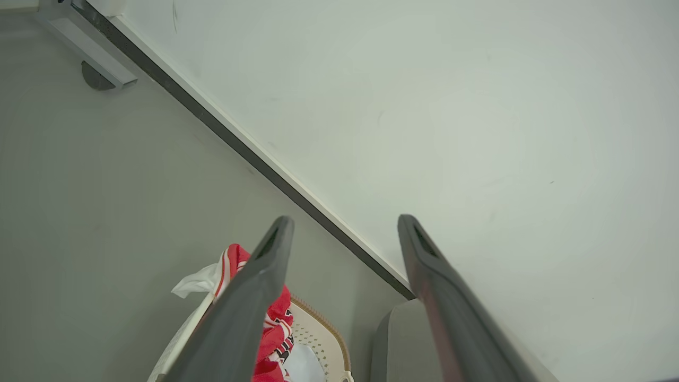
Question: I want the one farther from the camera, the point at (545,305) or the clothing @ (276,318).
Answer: The point at (545,305)

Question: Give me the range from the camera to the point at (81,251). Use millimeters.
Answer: 393 millimeters

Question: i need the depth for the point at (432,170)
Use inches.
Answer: 26.5 inches

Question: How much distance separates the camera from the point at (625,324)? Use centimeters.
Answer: 89.6 centimeters

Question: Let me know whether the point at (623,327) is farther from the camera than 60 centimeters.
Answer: Yes

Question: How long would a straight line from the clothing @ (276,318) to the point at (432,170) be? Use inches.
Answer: 20.0 inches

